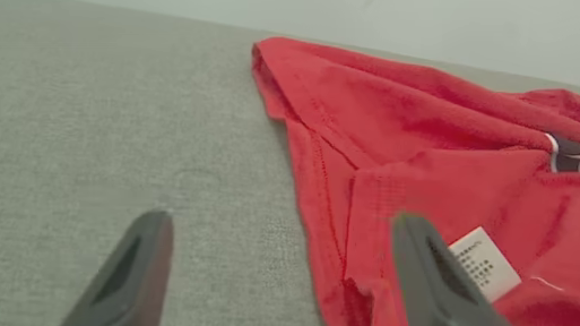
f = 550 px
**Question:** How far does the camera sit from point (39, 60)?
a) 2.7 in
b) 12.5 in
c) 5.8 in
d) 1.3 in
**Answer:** b

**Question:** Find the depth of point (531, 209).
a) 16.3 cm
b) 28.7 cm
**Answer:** b

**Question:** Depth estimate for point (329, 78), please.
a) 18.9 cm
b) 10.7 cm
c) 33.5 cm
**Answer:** c

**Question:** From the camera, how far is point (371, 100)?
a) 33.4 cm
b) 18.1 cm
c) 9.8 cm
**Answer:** a

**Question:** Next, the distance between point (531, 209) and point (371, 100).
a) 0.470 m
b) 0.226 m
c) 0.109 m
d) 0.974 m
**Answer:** c

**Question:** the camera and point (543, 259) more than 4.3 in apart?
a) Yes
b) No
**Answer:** a

